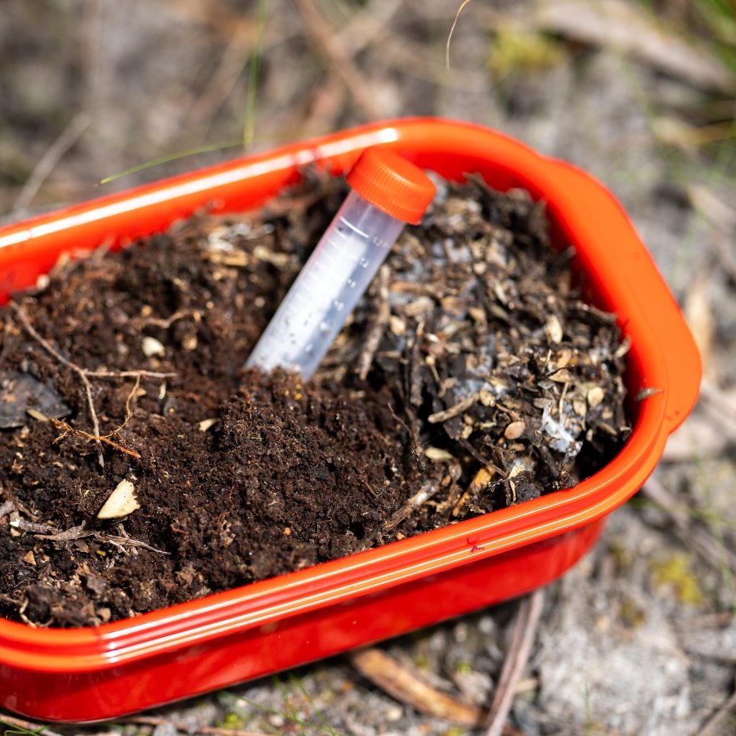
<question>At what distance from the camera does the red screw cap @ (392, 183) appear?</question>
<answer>0.303 metres</answer>
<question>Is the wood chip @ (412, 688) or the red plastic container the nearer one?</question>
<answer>the red plastic container</answer>
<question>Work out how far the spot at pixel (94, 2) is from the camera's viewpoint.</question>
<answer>0.447 metres</answer>
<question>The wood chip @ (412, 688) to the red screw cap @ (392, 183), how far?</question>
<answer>0.119 metres</answer>
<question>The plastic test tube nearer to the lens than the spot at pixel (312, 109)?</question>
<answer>yes</answer>
